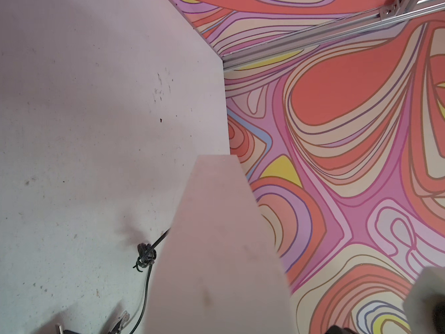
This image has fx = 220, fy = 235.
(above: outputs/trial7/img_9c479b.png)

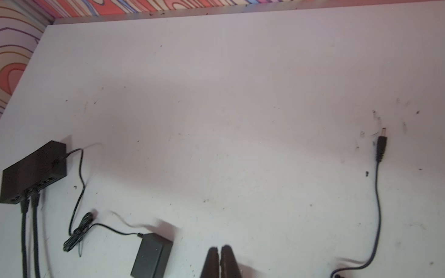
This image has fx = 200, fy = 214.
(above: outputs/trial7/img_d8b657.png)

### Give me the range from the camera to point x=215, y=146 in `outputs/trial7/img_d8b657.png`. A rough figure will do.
299 millimetres

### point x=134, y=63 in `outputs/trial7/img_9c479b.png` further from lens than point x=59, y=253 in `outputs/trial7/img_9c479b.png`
yes

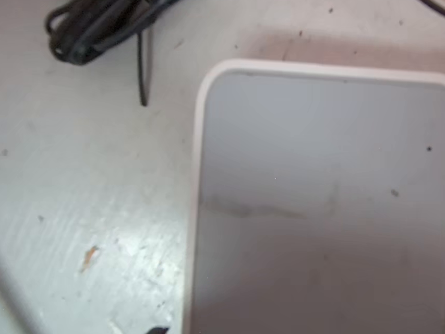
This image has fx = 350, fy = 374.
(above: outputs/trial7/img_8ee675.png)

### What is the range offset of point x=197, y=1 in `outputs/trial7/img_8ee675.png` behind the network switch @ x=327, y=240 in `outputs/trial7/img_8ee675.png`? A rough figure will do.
28 millimetres

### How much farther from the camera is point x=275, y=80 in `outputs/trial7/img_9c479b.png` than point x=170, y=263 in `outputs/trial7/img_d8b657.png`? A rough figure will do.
378 millimetres

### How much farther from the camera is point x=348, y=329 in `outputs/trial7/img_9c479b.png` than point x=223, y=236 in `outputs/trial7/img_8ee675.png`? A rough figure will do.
62 millimetres

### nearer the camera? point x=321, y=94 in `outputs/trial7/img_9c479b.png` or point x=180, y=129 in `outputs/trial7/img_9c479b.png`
point x=180, y=129 in `outputs/trial7/img_9c479b.png`

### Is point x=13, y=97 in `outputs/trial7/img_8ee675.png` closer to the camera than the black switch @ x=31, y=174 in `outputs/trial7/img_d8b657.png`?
yes

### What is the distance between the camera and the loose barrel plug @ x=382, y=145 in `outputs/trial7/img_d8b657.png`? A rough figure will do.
230 millimetres

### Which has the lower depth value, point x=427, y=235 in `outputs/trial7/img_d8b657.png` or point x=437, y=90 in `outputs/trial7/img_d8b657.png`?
point x=427, y=235 in `outputs/trial7/img_d8b657.png`

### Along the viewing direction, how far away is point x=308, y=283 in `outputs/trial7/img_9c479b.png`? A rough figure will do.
610 millimetres

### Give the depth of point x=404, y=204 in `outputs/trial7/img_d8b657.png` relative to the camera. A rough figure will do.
212 millimetres

